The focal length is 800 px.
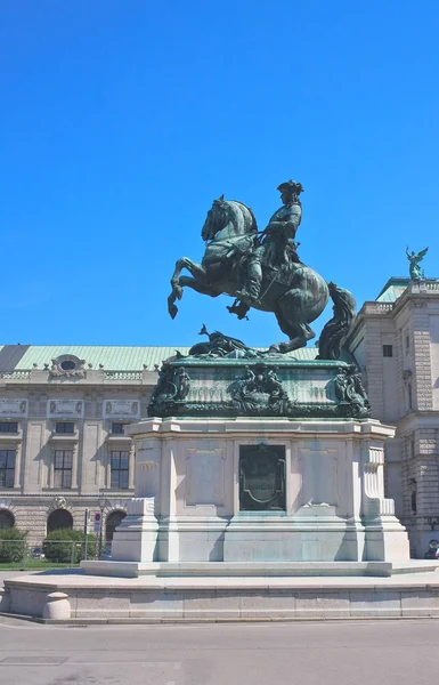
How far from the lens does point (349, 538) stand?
578 inches

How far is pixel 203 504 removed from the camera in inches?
596

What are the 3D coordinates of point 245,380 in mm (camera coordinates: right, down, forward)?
(520, 758, 15844)

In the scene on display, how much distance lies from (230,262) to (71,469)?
59.6 meters

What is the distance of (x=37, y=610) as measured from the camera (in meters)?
13.1

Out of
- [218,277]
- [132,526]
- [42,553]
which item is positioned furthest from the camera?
[42,553]

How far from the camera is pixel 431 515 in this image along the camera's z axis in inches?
2276

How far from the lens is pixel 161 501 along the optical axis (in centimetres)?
1516

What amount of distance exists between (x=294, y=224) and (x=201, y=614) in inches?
342

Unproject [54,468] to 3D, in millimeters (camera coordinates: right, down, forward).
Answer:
(-15247, 11619, 73625)

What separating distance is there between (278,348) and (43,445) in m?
60.3

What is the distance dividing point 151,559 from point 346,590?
3750mm

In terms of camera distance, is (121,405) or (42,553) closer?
(42,553)

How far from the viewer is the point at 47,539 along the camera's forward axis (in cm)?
5234

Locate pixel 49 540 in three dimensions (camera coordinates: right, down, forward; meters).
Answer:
(-10.13, 11.80, 47.62)

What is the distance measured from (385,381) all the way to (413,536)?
15450mm

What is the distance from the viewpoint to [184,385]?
15.8 metres

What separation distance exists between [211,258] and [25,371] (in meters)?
61.6

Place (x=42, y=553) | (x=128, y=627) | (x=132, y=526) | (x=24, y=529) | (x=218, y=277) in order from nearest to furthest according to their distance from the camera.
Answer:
(x=128, y=627)
(x=132, y=526)
(x=218, y=277)
(x=42, y=553)
(x=24, y=529)

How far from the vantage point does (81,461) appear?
73750mm

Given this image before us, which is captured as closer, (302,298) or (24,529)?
(302,298)

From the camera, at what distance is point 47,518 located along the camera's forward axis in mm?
71625
